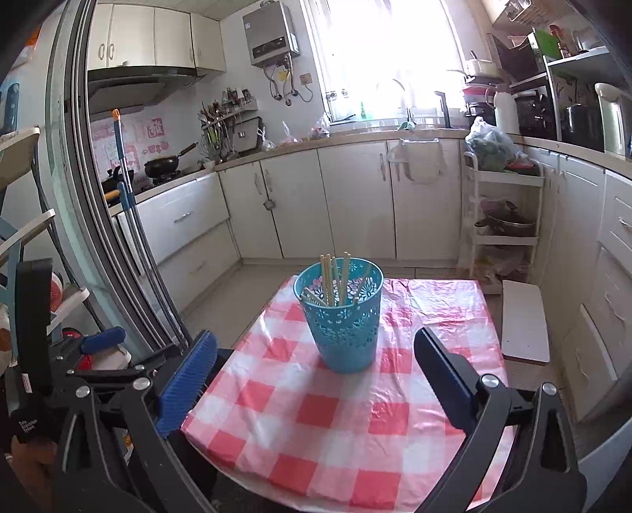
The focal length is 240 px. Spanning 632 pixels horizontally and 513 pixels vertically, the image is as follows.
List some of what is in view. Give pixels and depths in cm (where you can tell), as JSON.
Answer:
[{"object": "white board", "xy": [523, 320]}, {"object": "chopsticks", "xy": [336, 280], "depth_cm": 40.9}, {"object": "white rack", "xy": [505, 240], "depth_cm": 82.1}]

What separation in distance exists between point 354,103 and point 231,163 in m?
0.982

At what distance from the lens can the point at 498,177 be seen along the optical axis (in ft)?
2.342

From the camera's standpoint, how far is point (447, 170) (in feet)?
3.290

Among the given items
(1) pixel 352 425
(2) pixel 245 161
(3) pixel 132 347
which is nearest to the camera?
(1) pixel 352 425

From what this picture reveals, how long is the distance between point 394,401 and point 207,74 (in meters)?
2.351

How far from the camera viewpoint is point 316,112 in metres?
1.544

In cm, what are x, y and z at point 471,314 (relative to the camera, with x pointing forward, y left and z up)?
(41.7, -32.1, -10.4)

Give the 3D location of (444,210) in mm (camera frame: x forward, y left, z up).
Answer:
(1105, -665, 273)

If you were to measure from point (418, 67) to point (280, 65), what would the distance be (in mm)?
1026

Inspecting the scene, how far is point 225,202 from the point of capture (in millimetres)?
1561

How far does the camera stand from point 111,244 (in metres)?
0.390

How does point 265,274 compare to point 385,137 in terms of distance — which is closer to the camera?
point 385,137

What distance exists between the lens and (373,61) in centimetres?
126.4

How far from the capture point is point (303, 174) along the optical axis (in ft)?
4.249

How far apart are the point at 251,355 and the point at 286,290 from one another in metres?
0.219

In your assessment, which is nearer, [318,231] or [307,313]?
[307,313]

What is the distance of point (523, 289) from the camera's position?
626 mm
